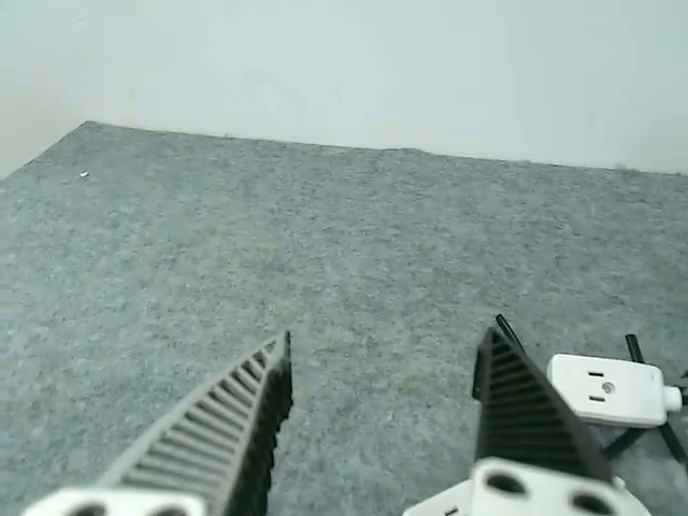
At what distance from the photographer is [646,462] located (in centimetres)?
22.7

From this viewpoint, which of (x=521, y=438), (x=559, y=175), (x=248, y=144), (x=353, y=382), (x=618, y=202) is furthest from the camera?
(x=248, y=144)

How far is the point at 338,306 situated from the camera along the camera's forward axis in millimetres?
315

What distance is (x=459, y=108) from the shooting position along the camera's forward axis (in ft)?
1.436

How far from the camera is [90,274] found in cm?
35.0

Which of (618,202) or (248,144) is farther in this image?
(248,144)

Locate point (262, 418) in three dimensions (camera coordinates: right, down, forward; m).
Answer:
(-0.015, 0.031, 0.094)

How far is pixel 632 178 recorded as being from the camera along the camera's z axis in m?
0.414

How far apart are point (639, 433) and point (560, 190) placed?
0.737 ft

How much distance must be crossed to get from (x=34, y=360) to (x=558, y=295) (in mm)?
326

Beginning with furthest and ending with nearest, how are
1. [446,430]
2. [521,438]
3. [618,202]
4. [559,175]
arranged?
[559,175] → [618,202] → [446,430] → [521,438]

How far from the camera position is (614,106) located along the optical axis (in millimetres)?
403

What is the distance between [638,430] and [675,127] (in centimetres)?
28.3

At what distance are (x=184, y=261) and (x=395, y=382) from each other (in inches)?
7.18

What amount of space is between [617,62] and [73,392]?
447 mm

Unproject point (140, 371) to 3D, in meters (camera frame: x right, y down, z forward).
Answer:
(-0.116, 0.065, 0.282)

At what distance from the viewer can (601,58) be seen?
38.4 centimetres

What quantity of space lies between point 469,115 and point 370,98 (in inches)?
3.63

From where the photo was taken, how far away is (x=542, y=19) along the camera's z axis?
378mm

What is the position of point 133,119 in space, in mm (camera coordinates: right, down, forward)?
(-231, -154, 541)

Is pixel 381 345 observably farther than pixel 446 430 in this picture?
Yes

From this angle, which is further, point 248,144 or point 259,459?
point 248,144

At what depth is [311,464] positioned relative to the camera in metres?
0.235
